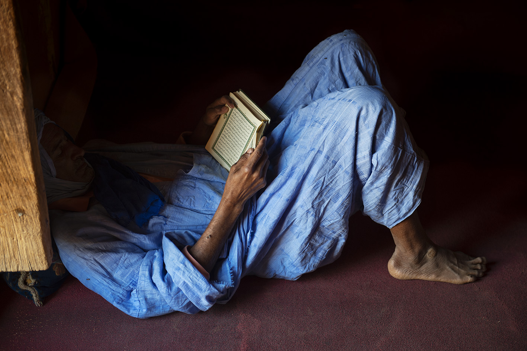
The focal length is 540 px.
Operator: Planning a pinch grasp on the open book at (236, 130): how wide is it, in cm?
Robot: approx. 11.9cm
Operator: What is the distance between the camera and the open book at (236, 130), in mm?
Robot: approx. 1402mm
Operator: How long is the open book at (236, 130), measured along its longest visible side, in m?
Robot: approx. 0.180m
